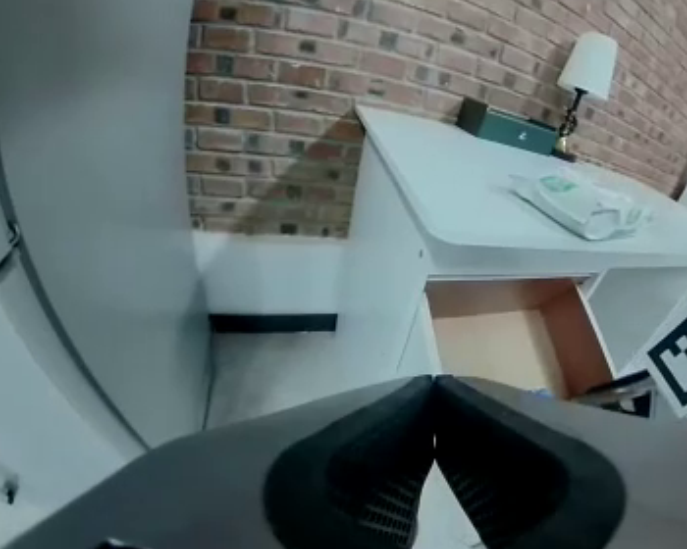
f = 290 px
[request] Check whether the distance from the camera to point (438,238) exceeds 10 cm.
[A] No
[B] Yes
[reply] [B] Yes
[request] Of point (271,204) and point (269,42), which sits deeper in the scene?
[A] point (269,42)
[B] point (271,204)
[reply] [B] point (271,204)
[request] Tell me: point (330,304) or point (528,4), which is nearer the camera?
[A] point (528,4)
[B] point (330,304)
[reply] [A] point (528,4)
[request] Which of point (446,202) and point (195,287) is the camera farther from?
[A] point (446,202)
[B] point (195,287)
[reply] [B] point (195,287)
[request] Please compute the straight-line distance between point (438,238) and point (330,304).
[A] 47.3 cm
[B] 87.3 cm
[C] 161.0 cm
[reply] [B] 87.3 cm
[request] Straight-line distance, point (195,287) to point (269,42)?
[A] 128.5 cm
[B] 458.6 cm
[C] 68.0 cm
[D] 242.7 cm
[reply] [C] 68.0 cm
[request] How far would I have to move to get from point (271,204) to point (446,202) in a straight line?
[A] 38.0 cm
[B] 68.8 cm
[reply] [B] 68.8 cm
